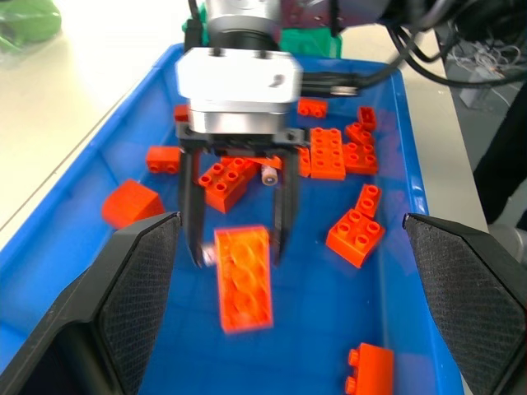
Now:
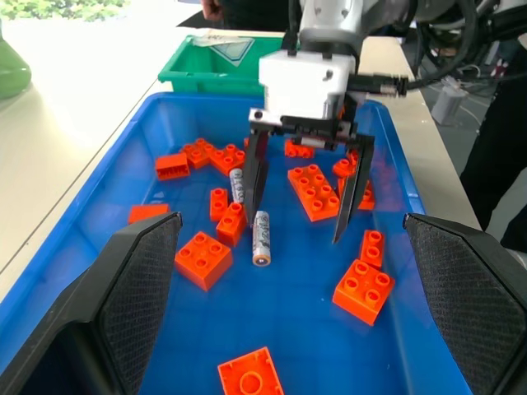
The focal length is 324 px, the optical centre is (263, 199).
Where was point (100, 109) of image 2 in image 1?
[125, 59]
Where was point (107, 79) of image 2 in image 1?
[133, 31]
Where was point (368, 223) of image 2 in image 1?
[368, 179]
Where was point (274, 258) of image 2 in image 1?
hidden
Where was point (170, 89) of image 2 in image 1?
hidden
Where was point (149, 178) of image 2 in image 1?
[167, 123]
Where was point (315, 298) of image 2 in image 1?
[310, 240]
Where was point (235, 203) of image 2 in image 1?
hidden
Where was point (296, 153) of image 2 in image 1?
[309, 112]
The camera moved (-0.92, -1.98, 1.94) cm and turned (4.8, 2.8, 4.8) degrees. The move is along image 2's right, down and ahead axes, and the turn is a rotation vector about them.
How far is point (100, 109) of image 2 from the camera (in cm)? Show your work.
Same point in image 1: (125, 59)
Lens distortion: small
Corrected for the turn = (125, 59) rotated by (-4.8, -2.8, -4.8) degrees = (100, 100)
Parallax in y = 100 − 109 = -9 px, too small to triangulate
Depth ≈ 43.3 cm
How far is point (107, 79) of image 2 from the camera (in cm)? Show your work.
Same point in image 1: (133, 31)
Lens distortion: small
Corrected for the turn = (133, 31) rotated by (-4.8, -2.8, -4.8) degrees = (107, 73)
Parallax in y = 73 − 79 = -6 px, too small to triangulate
Depth ≈ 50.2 cm
